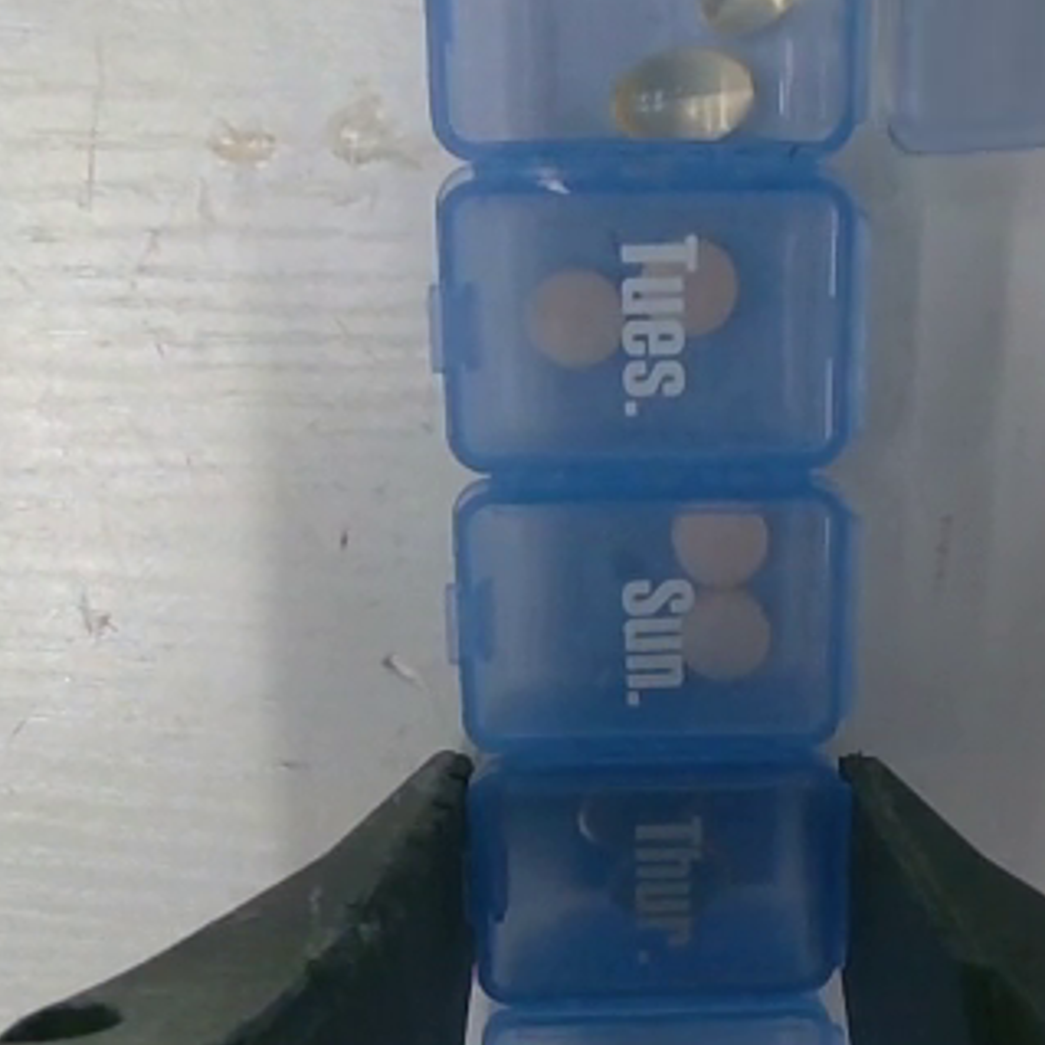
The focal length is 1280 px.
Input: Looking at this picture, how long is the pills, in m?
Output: The overall length of the pills works out to 0.013 m.
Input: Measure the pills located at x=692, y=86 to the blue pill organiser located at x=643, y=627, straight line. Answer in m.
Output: Between the pills and the blue pill organiser, the distance is 0.050 m.
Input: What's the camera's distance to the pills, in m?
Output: The pills appear at a camera distance of 0.113 m.
